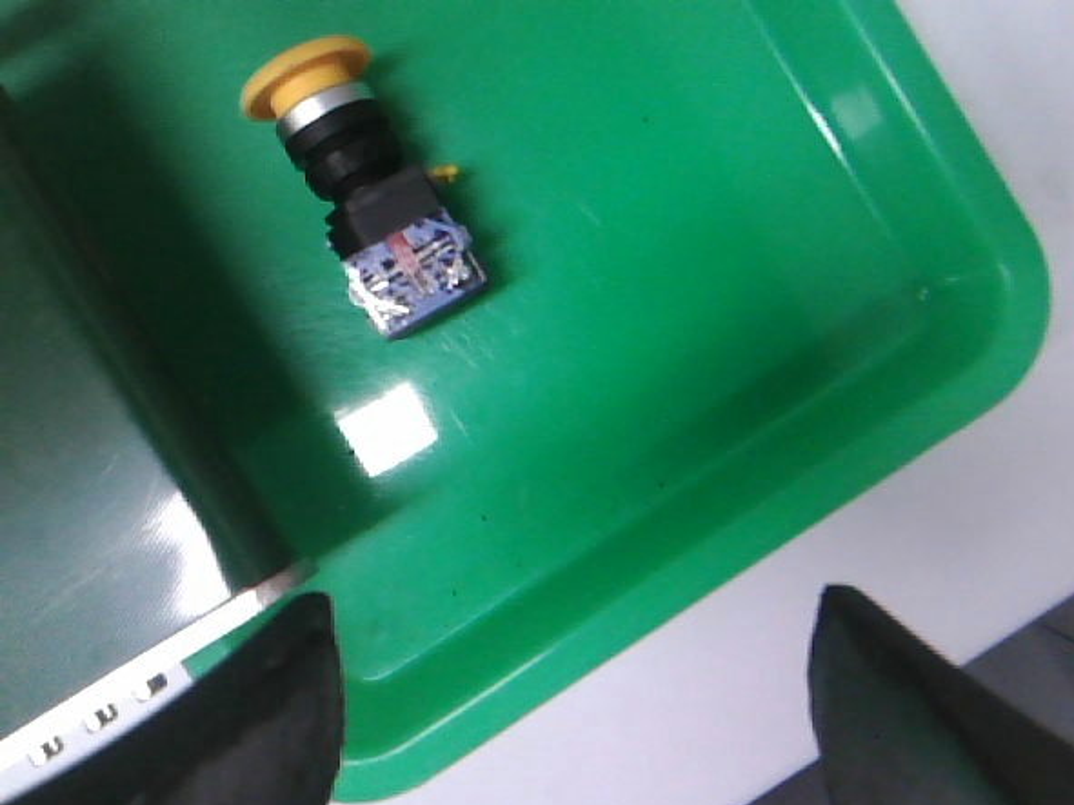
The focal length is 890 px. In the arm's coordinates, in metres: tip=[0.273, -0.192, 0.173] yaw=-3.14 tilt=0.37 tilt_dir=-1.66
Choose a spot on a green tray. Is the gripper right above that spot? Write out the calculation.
Green tray: at (756, 246)
Spot straight below the gripper: (576, 521)
Gap right in the picture ≈ 0.058 m
Gap up in the picture ≈ 0.085 m
Picture right, in the arm's axes = (cos(yaw), sin(yaw)) = (cos(-3.14), sin(-3.14)) = (-1.000, -0.002)
Picture up, in the arm's axes = (-sin(yaw), cos(yaw)) = (0.002, -1.000)
Move = gap right × picture right + gap up × picture up = 0.058 × (-1.000, -0.002) + 0.085 × (0.002, -1.000) = (-0.058, -0.085) m
Target = tip + move = (0.273, -0.192) + (-0.058, -0.085) = (0.215, -0.277) m
Length of the move = √((-0.058)² + (-0.085)²) = 0.103 m
Lined up (within 0.02 m)? 0.103 ≥ 0.02, so no
